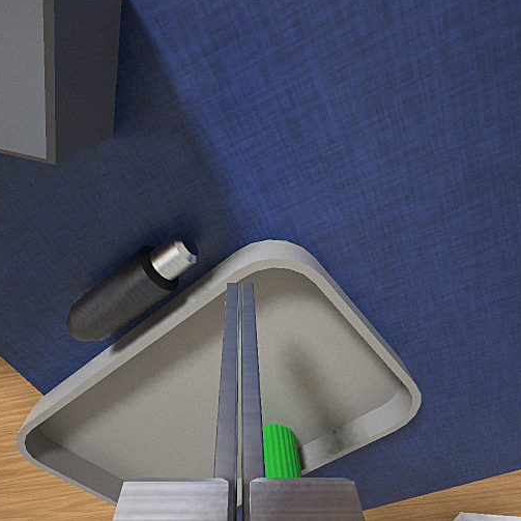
| the plug at pixel x=131, y=288 along-axis offset from fingertips | 1 cm |
| Cam-frame end effector up/down to face the tray at pixel x=182, y=376 | Down |
| gripper tip distance to the spot at x=229, y=4 | 8 cm |
